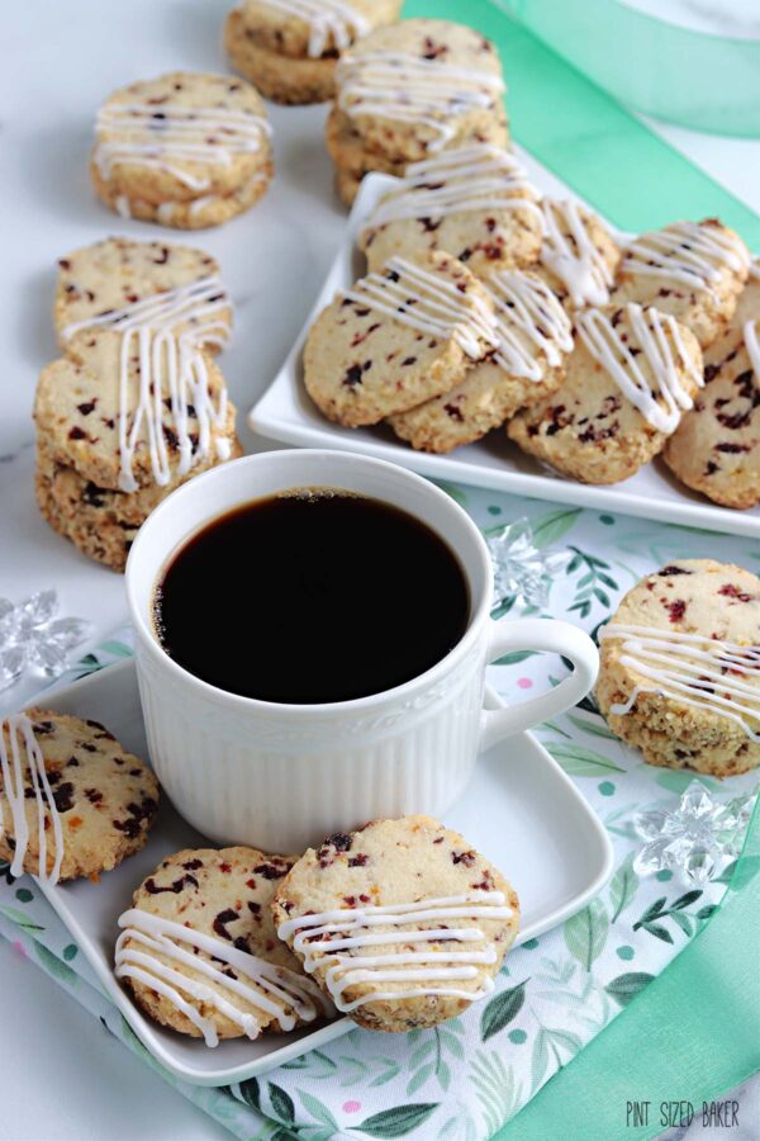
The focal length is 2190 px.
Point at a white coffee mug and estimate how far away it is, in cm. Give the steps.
Pixel: (336, 739)
Edges: (142, 690), (594, 671)
Size in the image = √((594 - 142)² + (690 - 671)²) = 452 px
Physical size ≈ 11.0 cm
Depth = focal length · physical size / size in the image = 2190 · 11.0 / 452 = 53.3 cm
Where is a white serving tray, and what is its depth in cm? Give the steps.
Pixel: (488, 814)
Edges: (57, 910), (604, 834)
Size in the image = √((604 - 57)² + (910 - 834)²) = 552 px
Physical size ≈ 14.0 cm
Depth = focal length · physical size / size in the image = 2190 · 14.0 / 552 = 55.5 cm
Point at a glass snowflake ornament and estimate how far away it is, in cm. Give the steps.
Pixel: (522, 564)
Edges: (504, 526), (542, 609)
Size in the image = √((542 - 504)² + (609 - 526)²) = 91 px
Physical size ≈ 2.7 cm
Depth = focal length · physical size / size in the image = 2190 · 2.7 / 91 = 65.0 cm
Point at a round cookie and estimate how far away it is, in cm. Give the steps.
Pixel: (399, 923)
Edges: (275, 898), (511, 943)
Size in the image = √((511 - 275)² + (943 - 898)²) = 240 px
Physical size ≈ 5.7 cm
Depth = focal length · physical size / size in the image = 2190 · 5.7 / 240 = 52.0 cm
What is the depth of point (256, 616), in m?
0.538
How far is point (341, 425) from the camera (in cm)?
68.0
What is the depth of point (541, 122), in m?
0.836
